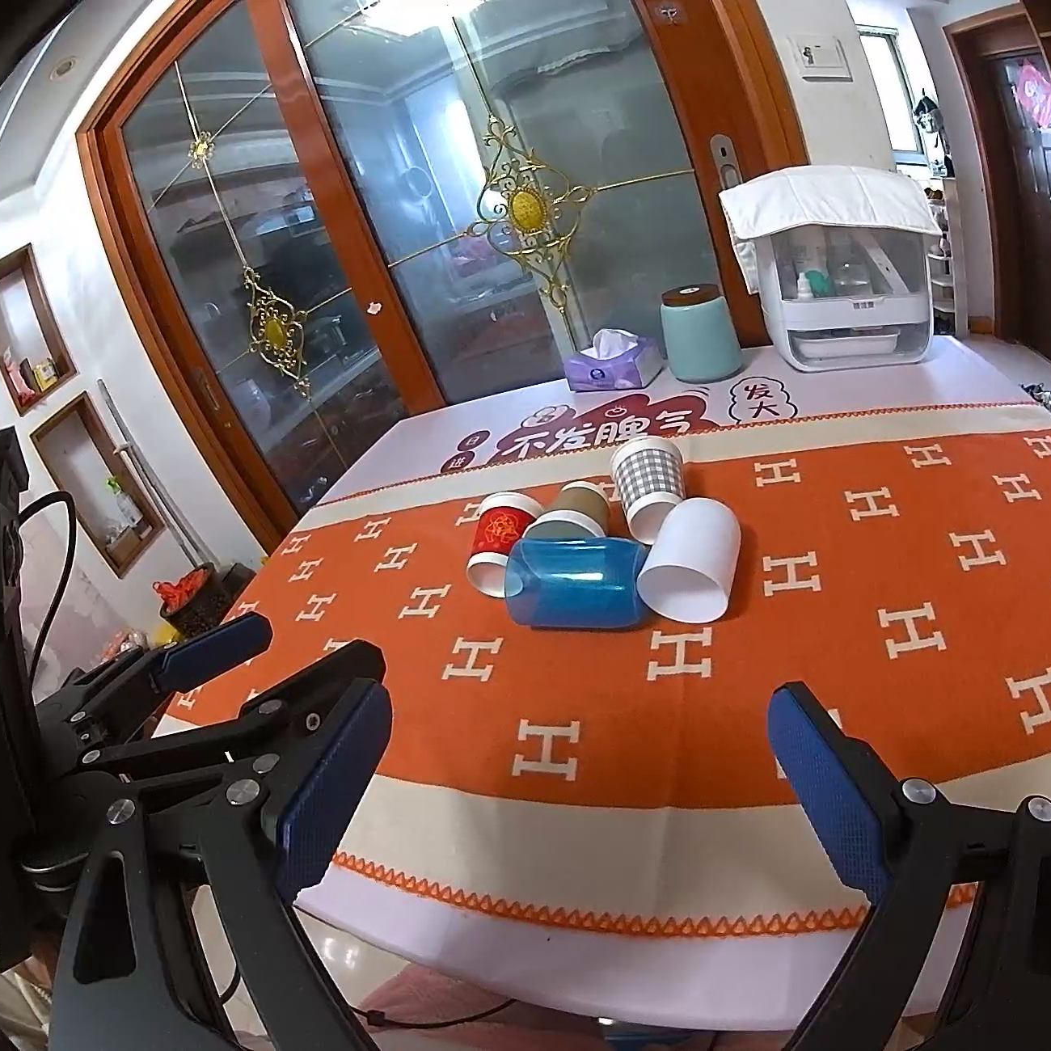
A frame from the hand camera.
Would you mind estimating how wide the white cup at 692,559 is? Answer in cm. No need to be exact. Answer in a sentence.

The white cup at 692,559 is roughly 7 centimeters across.

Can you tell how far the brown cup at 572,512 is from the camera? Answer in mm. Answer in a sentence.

From the viewpoint of this photo, the brown cup at 572,512 is 427 millimeters away.

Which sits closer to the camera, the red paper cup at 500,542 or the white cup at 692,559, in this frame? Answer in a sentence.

The red paper cup at 500,542 and the white cup at 692,559 differ in depth, and the closer of them is the white cup.

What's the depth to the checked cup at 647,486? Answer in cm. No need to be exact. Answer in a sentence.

The checked cup at 647,486 is at a depth of 43 centimeters.

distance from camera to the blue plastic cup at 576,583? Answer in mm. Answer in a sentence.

In camera coordinates, the blue plastic cup at 576,583 has a depth of 379 millimeters.

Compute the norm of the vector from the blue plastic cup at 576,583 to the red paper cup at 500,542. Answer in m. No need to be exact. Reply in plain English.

Straight-line distance, the blue plastic cup at 576,583 to the red paper cup at 500,542: 0.10 meters.

